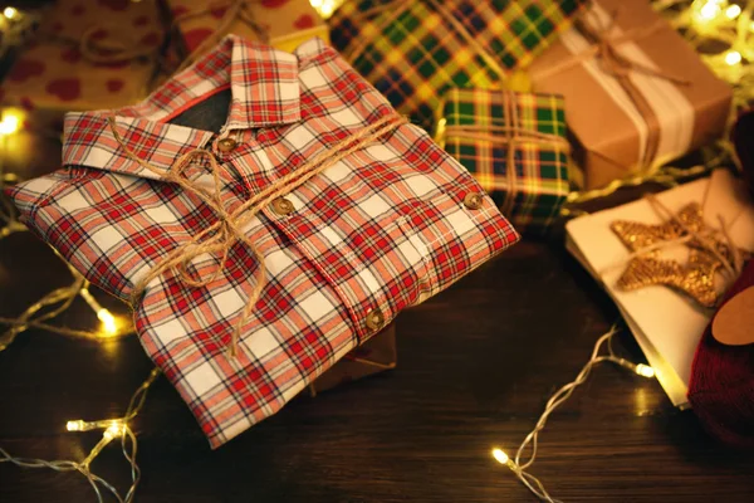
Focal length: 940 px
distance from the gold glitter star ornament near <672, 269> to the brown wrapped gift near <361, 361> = 259 millimetres.
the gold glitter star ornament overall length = 97 millimetres.
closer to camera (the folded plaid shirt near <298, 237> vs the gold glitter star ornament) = The folded plaid shirt.
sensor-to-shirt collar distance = 708 millimetres.
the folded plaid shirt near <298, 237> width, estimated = 258 millimetres.
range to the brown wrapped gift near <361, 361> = 732 millimetres.
